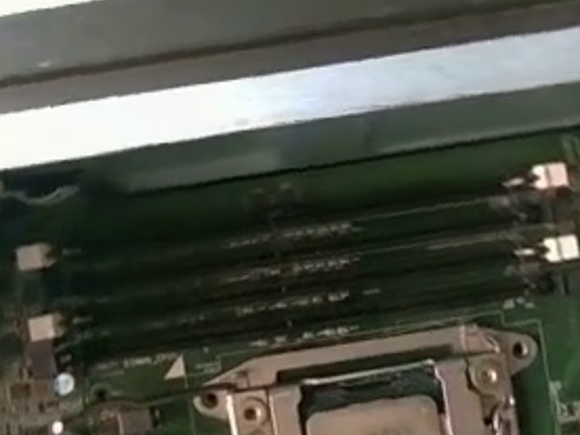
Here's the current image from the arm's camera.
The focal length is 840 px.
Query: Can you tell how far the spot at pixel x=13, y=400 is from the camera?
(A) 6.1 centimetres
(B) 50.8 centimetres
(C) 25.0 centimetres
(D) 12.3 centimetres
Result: C
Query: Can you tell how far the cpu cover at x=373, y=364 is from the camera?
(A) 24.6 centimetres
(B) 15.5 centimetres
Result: A
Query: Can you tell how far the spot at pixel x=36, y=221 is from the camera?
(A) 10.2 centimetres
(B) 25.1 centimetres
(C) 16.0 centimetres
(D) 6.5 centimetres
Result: B
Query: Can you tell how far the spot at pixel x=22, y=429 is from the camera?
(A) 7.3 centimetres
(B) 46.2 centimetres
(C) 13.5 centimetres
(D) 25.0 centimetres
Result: D
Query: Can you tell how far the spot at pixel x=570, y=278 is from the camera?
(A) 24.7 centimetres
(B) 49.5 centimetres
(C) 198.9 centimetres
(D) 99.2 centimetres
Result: A
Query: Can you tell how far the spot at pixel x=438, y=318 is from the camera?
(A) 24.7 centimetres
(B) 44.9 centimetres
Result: A
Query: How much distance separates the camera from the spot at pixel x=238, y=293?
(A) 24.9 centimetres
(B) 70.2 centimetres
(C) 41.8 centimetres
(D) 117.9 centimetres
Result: A
